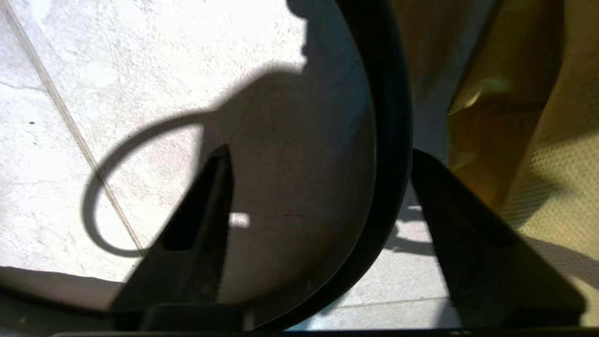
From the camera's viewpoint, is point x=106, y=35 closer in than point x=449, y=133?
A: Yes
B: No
A
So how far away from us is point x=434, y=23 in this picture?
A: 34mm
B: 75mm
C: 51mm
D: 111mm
D
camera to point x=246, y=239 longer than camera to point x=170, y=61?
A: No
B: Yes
B
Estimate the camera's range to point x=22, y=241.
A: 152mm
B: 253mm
A
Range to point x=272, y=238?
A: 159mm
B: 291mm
A
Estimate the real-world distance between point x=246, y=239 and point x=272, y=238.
14mm
